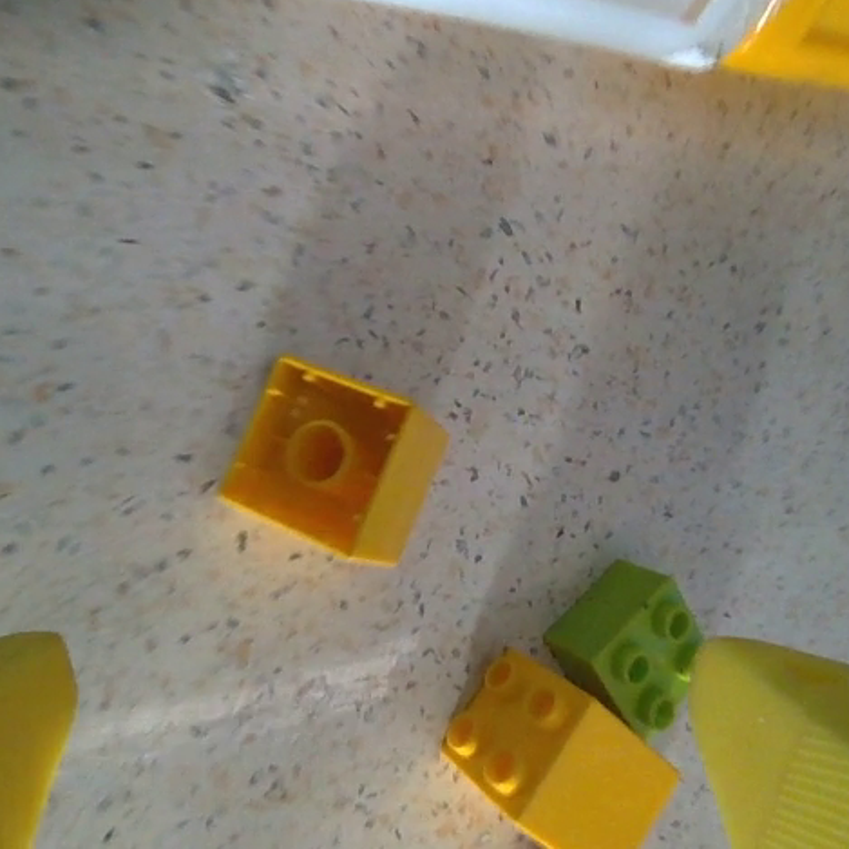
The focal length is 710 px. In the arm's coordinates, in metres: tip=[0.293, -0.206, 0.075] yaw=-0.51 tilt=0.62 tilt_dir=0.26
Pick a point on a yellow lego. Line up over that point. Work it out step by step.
Yellow lego: at (339, 458)
Going straight down, the gripper lands at: (243, 560)
Offset right in the image ≈ 0.013 m
Offset up in the image ≈ 0.023 m
Image right, in the arm's axes = (cos(yaw), sin(yaw)) = (cos(-0.51), sin(-0.51)) = (0.873, -0.488)
Image up, in the arm's axes = (-sin(yaw), cos(yaw)) = (0.488, 0.873)
Move = offset right × image right + offset up × image up = 0.013 × (0.873, -0.488) + 0.023 × (0.488, 0.873) = (0.023, 0.014) m
Target = tip + move = (0.293, -0.206) + (0.023, 0.014) = (0.316, -0.192) m
Distance to move = √(0.023² + 0.014²) = 0.027 m
Lined up before the move (within 0.02 m)? 0.027 ≥ 0.02, so no
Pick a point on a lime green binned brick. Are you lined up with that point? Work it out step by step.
Lime green binned brick: at (629, 639)
Going straight down, the gripper lands at: (243, 560)
Offset right in the image ≈ 0.093 m
Offset up in the image ≈ -0.026 m
Image right, in the arm's axes = (cos(yaw), sin(yaw)) = (cos(-0.51), sin(-0.51)) = (0.873, -0.488)
Image up, in the arm's axes = (-sin(yaw), cos(yaw)) = (0.488, 0.873)
Move = offset right × image right + offset up × image up = 0.093 × (0.873, -0.488) + (-0.026) × (0.488, 0.873) = (0.069, -0.068) m
Target = tip + move = (0.293, -0.206) + (0.069, -0.068) = (0.362, -0.274) m
Distance to move = √(0.069² + (-0.068)²) = 0.097 m
Lined up (within 0.02 m)? 0.097 ≥ 0.02, so no
